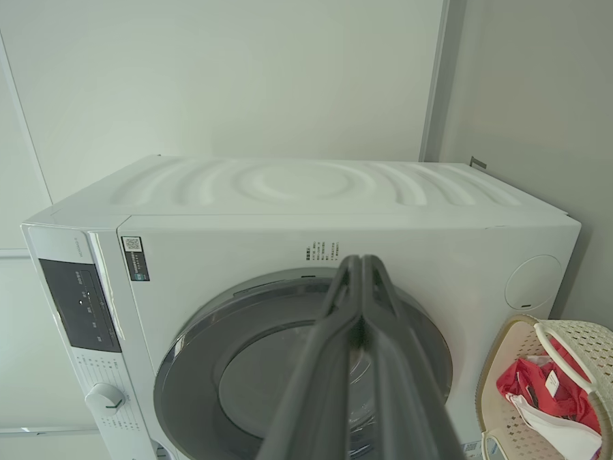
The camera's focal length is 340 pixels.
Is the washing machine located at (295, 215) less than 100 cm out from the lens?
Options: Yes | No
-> Yes
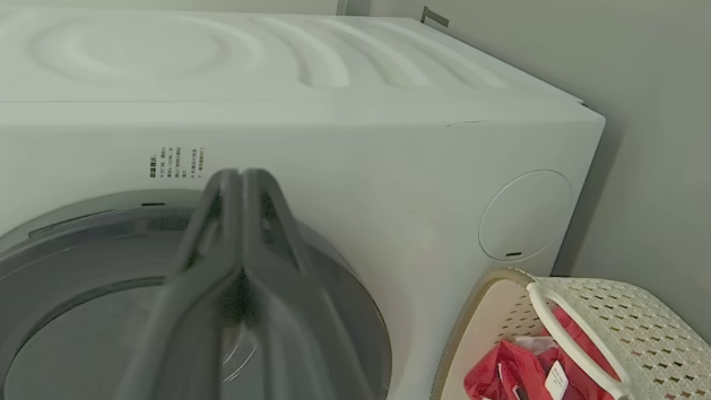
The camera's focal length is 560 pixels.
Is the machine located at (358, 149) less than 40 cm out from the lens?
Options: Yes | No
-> No
